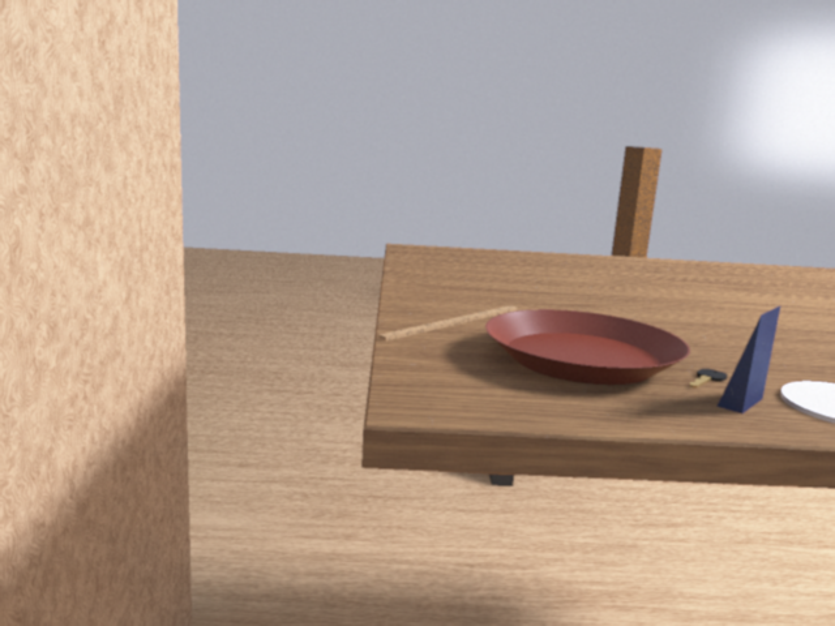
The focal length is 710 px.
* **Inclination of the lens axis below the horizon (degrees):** 15
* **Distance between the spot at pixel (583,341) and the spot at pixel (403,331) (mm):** 164
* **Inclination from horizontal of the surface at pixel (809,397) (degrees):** 0
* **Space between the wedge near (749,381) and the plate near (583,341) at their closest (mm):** 40
